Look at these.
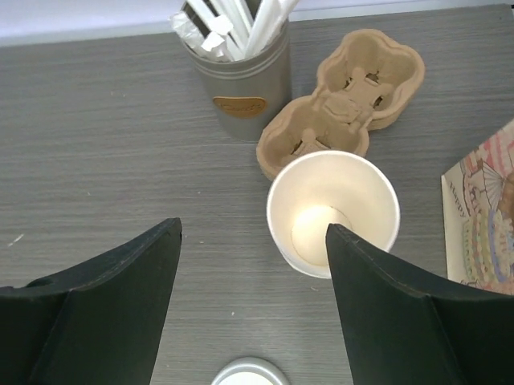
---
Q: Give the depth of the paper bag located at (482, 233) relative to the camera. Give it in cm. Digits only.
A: 28.9
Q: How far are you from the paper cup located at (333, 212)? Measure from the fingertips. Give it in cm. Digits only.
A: 13.8
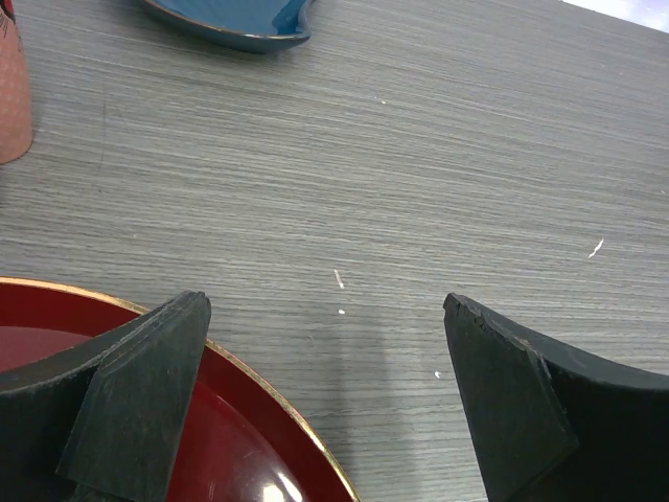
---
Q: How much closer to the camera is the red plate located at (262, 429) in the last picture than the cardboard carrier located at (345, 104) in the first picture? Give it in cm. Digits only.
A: 17.8
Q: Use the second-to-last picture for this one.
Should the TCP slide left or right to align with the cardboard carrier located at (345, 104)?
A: right
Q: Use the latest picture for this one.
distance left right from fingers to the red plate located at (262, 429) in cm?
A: 2.5 to the left
